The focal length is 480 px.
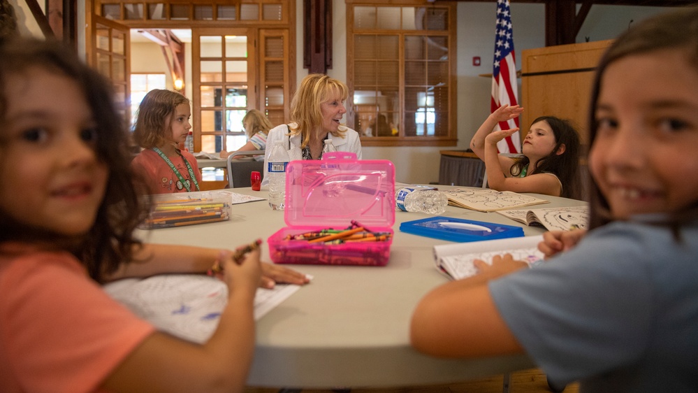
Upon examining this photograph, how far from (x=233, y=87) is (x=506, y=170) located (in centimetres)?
471

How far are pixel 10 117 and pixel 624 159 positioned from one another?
0.66m

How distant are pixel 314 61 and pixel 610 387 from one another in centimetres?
587

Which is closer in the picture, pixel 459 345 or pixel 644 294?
pixel 644 294

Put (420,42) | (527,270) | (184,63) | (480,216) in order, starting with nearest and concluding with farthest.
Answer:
(527,270) → (480,216) → (420,42) → (184,63)

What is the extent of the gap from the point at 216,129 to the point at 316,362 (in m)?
7.30

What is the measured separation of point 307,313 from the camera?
63 cm

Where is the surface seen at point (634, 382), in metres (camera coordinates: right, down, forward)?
(0.30, 0.19, 0.50)

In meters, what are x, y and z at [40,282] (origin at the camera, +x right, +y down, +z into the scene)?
(-0.31, 0.09, 0.48)

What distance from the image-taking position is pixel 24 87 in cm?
54

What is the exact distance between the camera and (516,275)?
0.50 m

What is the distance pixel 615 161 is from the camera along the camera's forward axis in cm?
51

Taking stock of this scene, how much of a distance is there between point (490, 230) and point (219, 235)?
2.10ft

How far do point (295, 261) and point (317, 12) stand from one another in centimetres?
569

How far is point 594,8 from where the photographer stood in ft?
21.8

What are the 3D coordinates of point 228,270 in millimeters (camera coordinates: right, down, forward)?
(-163, 100, 655)

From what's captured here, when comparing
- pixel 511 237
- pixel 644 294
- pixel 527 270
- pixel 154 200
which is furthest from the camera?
pixel 511 237

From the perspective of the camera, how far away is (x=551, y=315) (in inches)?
18.1

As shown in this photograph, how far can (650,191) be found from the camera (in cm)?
50

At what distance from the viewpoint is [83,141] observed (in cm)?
62

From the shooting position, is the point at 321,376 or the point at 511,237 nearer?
the point at 321,376

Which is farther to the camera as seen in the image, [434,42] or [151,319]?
[434,42]

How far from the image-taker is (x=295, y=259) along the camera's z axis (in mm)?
873
